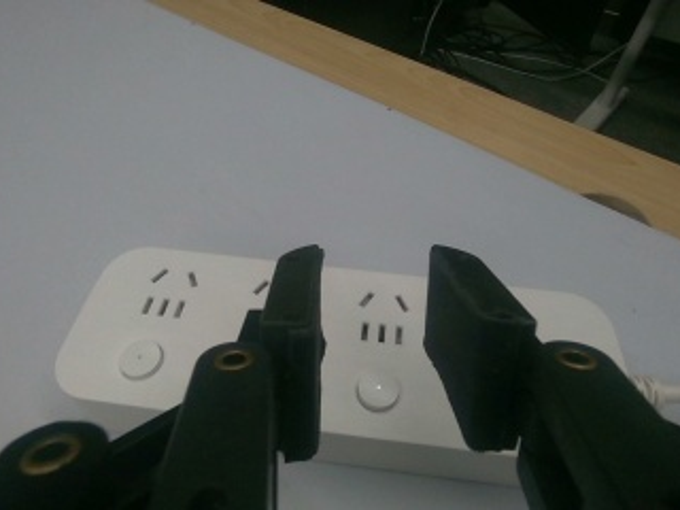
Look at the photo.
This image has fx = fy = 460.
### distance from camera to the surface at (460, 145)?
about 0.293m

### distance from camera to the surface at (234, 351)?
about 0.071m

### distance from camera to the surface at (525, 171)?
about 0.280m

